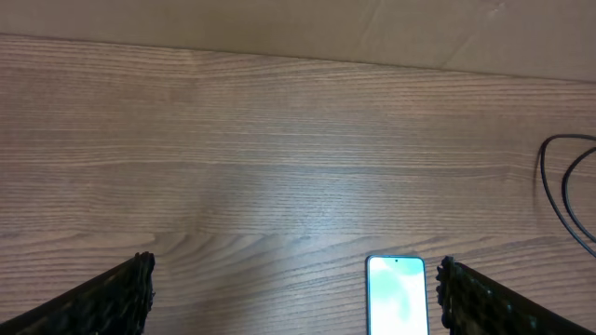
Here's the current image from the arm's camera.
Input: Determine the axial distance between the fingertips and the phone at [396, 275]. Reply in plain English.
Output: The approach-axis offset between the TCP and the phone at [396, 275] is 0.209 meters.
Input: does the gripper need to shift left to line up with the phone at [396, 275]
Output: no
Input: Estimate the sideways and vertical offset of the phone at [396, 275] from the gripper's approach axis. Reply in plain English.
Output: The alignment correction needed for the phone at [396, 275] in the end effector's frame is 0.122 meters to the right and 0.215 meters down.
